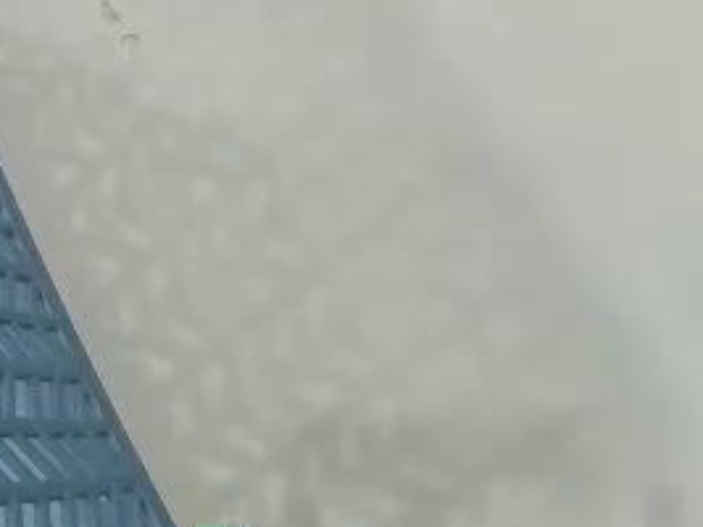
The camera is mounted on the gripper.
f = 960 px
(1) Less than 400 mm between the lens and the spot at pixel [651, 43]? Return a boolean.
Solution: true
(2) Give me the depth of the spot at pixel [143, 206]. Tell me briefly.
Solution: The spot at pixel [143, 206] sits about 285 mm away.
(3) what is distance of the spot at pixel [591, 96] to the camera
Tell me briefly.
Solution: About 252 mm from the camera.
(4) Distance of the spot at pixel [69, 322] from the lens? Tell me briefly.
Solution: Close to 286 mm.
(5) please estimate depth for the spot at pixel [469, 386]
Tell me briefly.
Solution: Approximately 251 mm.
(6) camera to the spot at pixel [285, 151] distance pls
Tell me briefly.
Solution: About 274 mm.
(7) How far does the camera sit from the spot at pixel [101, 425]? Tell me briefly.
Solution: It's roughly 268 mm from the lens.
